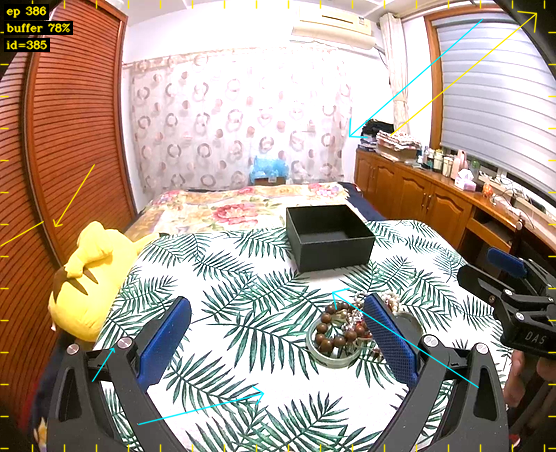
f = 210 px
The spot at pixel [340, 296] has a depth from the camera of 0.29 m.
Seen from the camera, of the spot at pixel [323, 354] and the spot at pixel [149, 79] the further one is the spot at pixel [149, 79].
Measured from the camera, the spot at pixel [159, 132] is 1.73 m away.
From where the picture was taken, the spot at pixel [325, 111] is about 1.88 m away.
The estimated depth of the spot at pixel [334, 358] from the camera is 0.21 m.
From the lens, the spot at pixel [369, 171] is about 1.99 m away.
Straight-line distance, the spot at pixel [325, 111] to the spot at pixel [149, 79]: 1.86 m.
